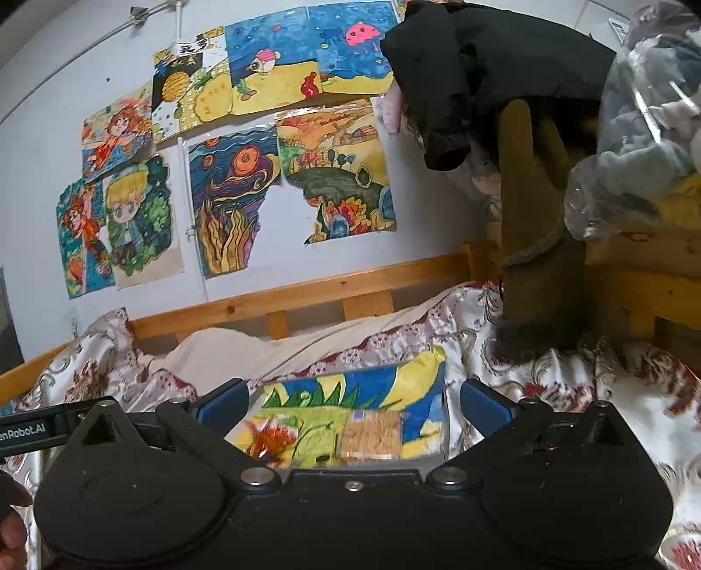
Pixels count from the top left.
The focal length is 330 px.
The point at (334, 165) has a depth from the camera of 78.1 cm.
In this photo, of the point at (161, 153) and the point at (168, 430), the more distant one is the point at (161, 153).
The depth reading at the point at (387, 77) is 73.8 cm.
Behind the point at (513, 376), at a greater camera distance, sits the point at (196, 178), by 36.1 cm.
